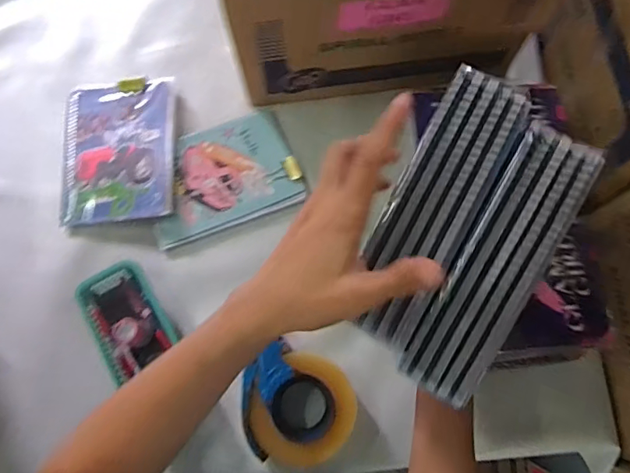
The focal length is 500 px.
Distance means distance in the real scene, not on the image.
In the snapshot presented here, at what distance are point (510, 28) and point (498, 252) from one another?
494mm

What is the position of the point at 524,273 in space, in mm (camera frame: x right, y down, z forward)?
(144, 25, 337)

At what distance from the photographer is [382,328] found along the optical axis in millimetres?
345

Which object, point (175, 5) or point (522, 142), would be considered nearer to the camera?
point (522, 142)

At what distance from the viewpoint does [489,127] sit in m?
0.345

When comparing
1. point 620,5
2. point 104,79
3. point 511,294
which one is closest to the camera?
point 511,294

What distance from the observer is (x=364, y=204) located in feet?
0.988

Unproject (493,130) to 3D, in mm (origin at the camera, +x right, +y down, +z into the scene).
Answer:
(124, -74, 344)

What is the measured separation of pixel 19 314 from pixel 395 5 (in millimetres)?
652

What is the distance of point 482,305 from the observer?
0.342 meters

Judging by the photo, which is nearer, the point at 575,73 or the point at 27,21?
the point at 575,73

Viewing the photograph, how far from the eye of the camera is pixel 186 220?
0.737 meters

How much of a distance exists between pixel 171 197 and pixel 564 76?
61.8 cm

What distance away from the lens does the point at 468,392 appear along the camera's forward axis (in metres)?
0.342

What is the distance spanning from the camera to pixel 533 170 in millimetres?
335

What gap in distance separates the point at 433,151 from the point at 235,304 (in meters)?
0.172

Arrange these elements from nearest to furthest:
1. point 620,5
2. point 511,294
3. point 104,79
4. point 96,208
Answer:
1. point 511,294
2. point 620,5
3. point 96,208
4. point 104,79

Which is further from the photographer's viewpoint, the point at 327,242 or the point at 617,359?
the point at 617,359

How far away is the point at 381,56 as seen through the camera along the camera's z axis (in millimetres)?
731

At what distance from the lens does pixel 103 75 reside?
0.827m

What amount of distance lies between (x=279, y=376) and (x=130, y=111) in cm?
45.8

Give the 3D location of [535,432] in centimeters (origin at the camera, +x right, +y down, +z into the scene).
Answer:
(30.0, 26.6, 66.2)

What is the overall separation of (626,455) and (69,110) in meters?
0.957
